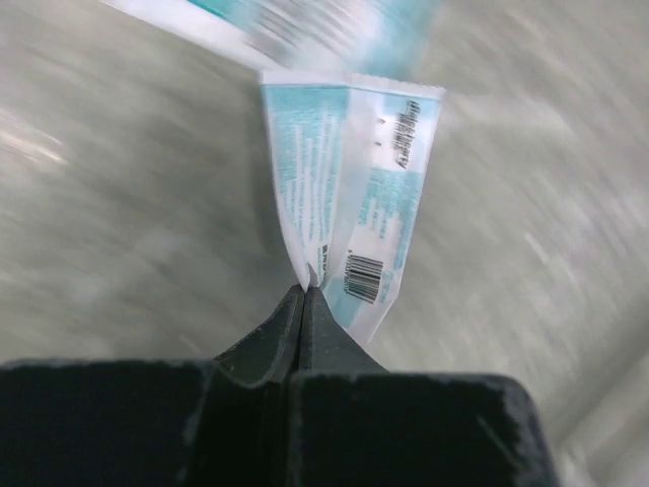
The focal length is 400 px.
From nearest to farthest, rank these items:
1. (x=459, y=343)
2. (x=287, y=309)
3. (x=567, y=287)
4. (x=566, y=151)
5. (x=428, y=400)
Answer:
1. (x=428, y=400)
2. (x=287, y=309)
3. (x=566, y=151)
4. (x=459, y=343)
5. (x=567, y=287)

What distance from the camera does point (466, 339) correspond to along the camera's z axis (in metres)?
0.26

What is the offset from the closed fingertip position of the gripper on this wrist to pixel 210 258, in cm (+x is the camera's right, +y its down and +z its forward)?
(-4.1, -1.3, 1.6)

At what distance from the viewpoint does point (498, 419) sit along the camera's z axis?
0.03m

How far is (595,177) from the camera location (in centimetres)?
25.5

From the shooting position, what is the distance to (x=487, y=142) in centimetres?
20.4

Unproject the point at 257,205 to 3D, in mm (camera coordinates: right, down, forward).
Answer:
(-27, -17, 165)

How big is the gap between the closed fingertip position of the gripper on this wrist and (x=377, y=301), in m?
0.03

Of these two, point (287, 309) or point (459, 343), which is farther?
point (459, 343)

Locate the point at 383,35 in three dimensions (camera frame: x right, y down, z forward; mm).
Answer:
(24, -85, 159)

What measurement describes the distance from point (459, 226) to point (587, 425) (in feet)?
0.98

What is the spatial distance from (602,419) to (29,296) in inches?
18.33

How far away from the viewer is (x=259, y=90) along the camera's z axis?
148 millimetres

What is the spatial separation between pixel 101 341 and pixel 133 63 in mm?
106

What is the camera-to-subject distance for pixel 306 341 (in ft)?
0.30

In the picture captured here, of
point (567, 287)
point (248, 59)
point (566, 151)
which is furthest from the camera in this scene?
point (567, 287)

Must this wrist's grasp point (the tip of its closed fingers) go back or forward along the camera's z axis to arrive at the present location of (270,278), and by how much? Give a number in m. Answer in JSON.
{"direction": "forward", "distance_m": 0.032}

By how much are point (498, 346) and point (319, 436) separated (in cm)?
28.6

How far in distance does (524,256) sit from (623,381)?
0.24 m

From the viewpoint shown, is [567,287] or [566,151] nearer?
[566,151]

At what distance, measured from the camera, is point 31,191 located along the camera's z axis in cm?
12.9

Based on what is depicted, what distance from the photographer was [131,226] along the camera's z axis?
14.7 cm

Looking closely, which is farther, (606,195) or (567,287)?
(567,287)

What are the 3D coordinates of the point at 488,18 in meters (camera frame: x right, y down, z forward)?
(0.074, -0.102, 0.176)

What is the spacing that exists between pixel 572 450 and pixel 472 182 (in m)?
0.32

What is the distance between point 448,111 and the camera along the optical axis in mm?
187

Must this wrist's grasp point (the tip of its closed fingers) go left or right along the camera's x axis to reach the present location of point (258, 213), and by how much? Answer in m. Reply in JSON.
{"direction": "left", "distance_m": 0.021}
